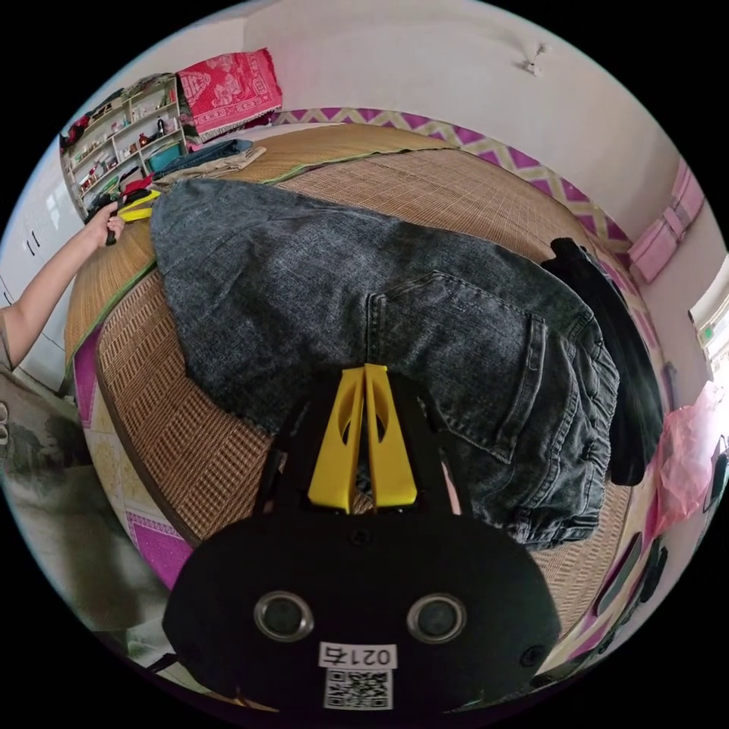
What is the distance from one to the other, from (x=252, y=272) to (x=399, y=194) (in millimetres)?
456

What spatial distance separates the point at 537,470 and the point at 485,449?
75 millimetres

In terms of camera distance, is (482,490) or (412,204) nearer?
(482,490)

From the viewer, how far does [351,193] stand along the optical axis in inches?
16.80

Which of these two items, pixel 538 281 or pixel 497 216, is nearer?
pixel 538 281

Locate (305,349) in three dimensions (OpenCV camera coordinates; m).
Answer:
(-0.074, -0.025, 0.252)

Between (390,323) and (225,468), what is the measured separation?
27.7 cm

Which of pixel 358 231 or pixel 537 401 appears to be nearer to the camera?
pixel 537 401

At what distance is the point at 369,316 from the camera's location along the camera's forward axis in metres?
0.277

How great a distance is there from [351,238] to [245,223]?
9.39 inches

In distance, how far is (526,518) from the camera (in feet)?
0.601

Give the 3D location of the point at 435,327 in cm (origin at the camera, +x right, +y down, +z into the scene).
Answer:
(9.0, -5.7, 27.4)

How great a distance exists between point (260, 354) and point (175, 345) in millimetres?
168

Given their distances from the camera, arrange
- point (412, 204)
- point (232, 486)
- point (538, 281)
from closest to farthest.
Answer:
point (232, 486) < point (538, 281) < point (412, 204)

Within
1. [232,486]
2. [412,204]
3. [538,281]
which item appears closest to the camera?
[232,486]

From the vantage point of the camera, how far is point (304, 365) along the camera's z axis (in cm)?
24.6

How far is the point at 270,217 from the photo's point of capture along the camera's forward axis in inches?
13.68

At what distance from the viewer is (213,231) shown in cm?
33.7

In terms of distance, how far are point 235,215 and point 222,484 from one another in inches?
20.90

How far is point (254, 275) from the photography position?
28.6 centimetres

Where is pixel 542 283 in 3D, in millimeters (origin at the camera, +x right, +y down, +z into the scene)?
(304, -151, 282)

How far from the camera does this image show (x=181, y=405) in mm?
228

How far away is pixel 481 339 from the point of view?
0.883 feet
